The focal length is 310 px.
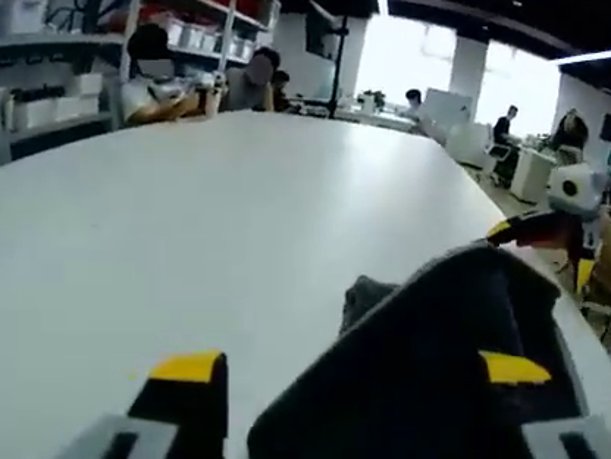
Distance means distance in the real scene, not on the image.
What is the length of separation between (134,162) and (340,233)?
1.639 feet

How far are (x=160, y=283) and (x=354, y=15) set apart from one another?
6371 mm

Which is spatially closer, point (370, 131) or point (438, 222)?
point (438, 222)

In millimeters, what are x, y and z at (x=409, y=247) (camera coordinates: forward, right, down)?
(377, 131, 24)

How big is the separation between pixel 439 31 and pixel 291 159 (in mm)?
5791

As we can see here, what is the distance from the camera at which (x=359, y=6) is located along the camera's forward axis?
4.766m

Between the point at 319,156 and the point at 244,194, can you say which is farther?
the point at 319,156

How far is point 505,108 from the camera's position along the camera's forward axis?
15.333 ft

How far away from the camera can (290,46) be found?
4.978 meters

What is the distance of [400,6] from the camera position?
4.462 meters

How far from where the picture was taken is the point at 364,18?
4.897 metres

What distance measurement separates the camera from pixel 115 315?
0.215 meters

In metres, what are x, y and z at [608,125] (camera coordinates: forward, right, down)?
(2.342, 3.853, -1.333)

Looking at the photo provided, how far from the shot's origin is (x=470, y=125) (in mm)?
4987

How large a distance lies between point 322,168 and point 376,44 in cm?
564.7

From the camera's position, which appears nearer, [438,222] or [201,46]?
[438,222]

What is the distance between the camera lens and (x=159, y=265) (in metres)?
0.288
